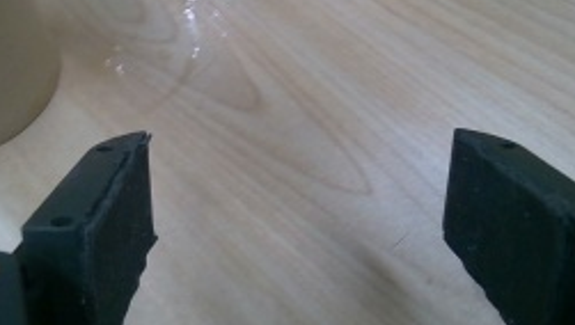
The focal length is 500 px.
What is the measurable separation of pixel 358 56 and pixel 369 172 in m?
0.039

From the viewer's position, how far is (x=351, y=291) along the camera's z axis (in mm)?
124

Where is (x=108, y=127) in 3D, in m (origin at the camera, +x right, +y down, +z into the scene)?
(-0.052, -0.010, 0.141)

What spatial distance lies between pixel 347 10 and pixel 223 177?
0.070 meters

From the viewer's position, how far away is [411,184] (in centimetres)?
13.7

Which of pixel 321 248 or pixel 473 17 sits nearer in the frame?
pixel 321 248

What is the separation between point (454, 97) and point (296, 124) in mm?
47

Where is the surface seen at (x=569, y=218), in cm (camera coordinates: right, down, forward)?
(3.7, 0.7, 6.8)

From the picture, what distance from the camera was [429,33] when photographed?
15.8cm

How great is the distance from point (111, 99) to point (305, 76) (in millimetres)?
59

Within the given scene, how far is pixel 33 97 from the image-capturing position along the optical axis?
0.445 feet

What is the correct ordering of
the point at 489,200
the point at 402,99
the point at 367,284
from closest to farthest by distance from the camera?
the point at 489,200, the point at 367,284, the point at 402,99

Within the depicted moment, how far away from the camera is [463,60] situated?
15.4cm

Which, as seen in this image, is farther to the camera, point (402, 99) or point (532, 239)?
point (402, 99)

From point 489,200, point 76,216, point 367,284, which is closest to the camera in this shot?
point 76,216

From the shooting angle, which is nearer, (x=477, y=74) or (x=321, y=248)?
(x=321, y=248)

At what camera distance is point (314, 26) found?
0.158 m

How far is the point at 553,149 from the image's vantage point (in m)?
0.142

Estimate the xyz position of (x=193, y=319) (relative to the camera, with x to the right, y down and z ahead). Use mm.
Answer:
(-23, 37, 120)

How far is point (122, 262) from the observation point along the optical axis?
76 millimetres

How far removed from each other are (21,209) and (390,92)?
108mm

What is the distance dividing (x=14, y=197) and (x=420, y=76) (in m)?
0.121

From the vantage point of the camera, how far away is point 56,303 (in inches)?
2.53
